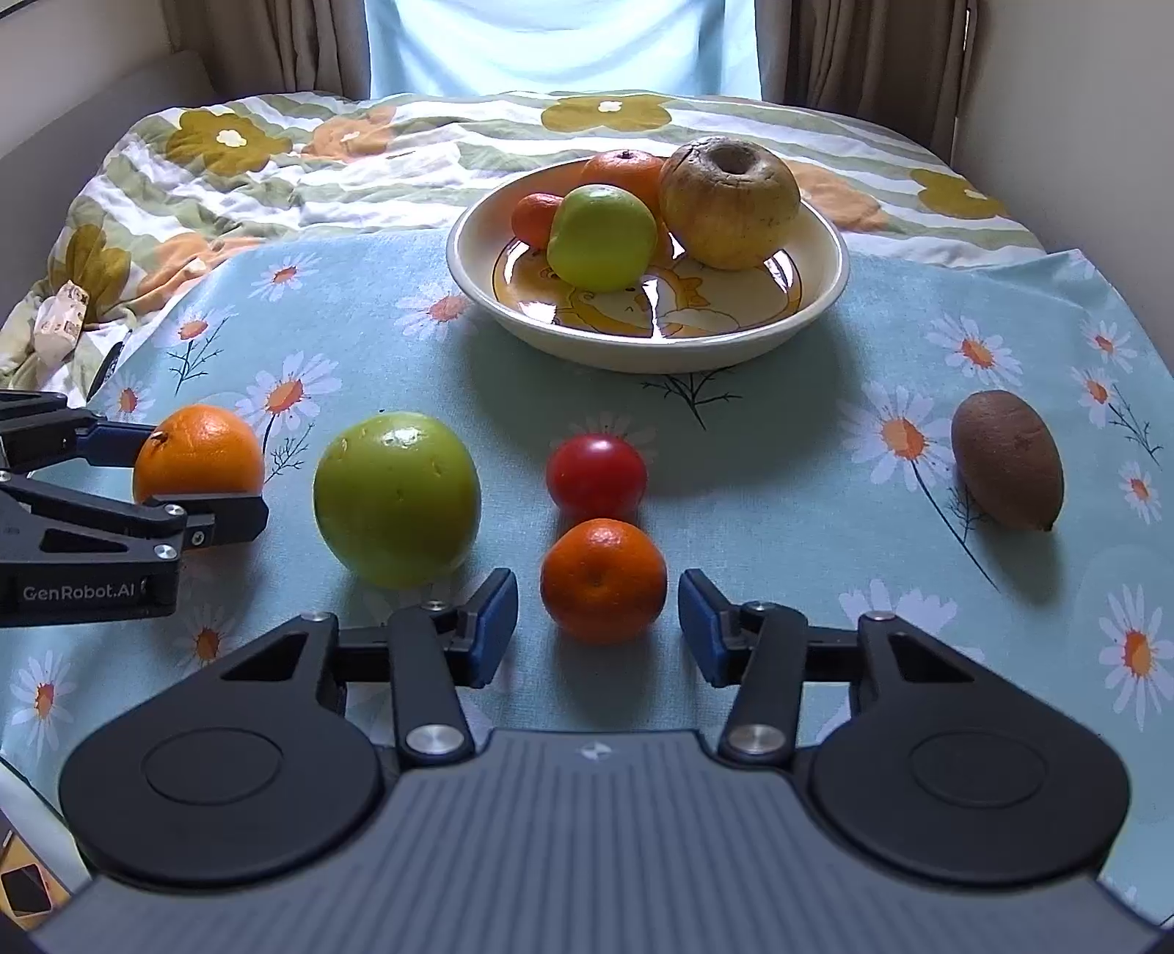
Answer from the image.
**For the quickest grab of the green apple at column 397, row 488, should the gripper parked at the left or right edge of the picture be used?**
Left

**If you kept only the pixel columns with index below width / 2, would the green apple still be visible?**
Yes

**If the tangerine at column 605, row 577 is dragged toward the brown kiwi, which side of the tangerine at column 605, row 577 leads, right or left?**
Right

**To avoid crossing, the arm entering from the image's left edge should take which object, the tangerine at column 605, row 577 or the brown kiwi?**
The tangerine

